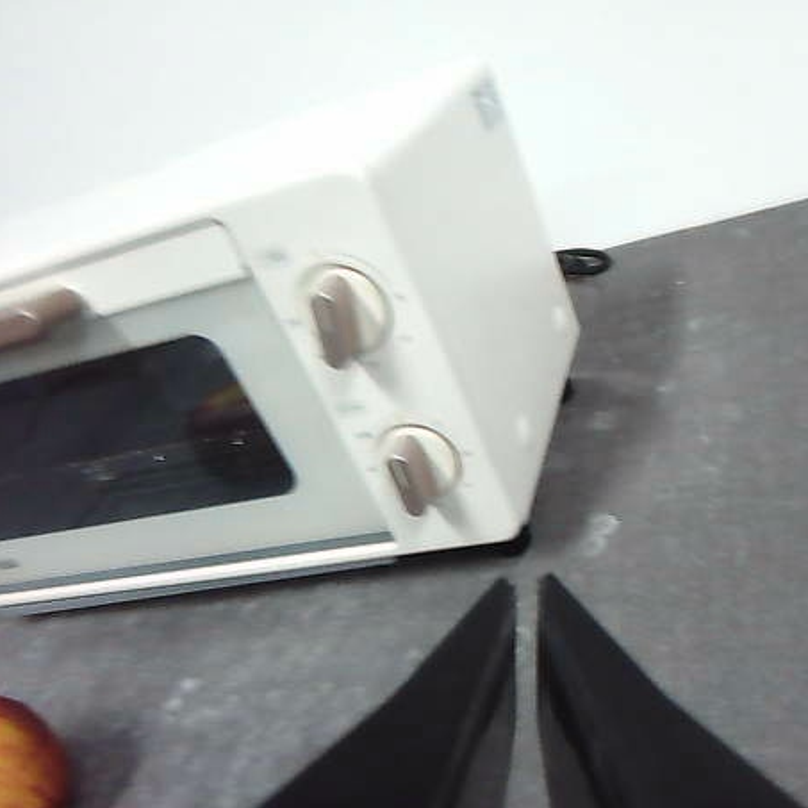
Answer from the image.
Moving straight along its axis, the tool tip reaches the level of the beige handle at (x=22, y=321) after 20.1 cm.
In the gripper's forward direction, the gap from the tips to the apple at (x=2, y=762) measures 14.0 cm.
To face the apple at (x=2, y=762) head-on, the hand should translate 20.5 cm left and 17.2 cm down.
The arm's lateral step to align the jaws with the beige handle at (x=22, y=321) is 19.5 cm left.
